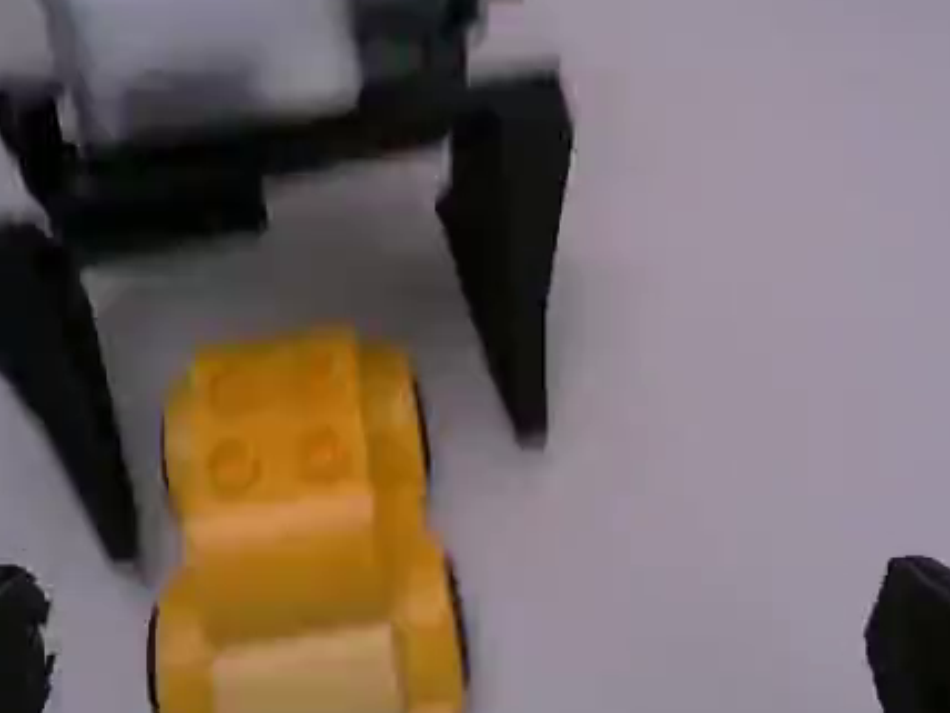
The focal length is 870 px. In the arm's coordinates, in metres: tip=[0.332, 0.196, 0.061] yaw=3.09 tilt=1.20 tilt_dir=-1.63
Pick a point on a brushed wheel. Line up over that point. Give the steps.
Brushed wheel: at (460, 614)
Going straight down, the gripper lands: below the image
Offset right in the image ≈ 0.001 m
Offset up in the image ≈ 0.036 m
Image right, in the arm's axes = (cos(yaw), sin(yaw)) = (cos(3.09), sin(3.09)) = (-0.999, 0.052)
Image up, in the arm's axes = (-sin(yaw), cos(yaw)) = (-0.052, -0.999)
Move = offset right × image right + offset up × image up = 0.001 × (-0.999, 0.052) + 0.036 × (-0.052, -0.999) = (-0.003, -0.036) m
Target = tip + move = (0.332, 0.196) + (-0.003, -0.036) = (0.329, 0.160) m
Length of the move = √((-0.003)² + (-0.036)²) = 0.036 m
Lined up already (within 0.02 m)? 0.036 ≥ 0.02, so no
